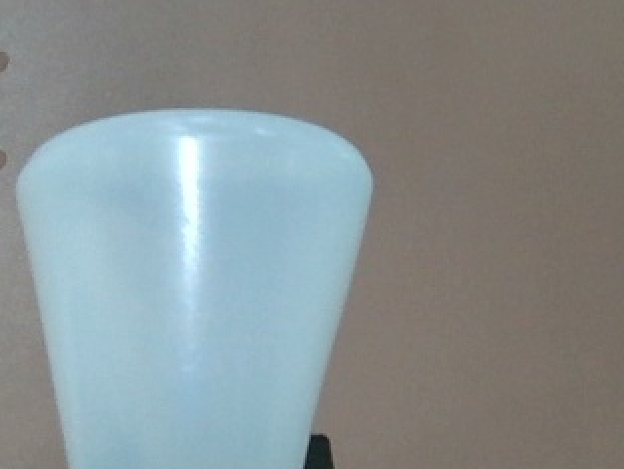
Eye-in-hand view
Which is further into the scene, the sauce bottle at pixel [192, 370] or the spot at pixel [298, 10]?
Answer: the spot at pixel [298, 10]
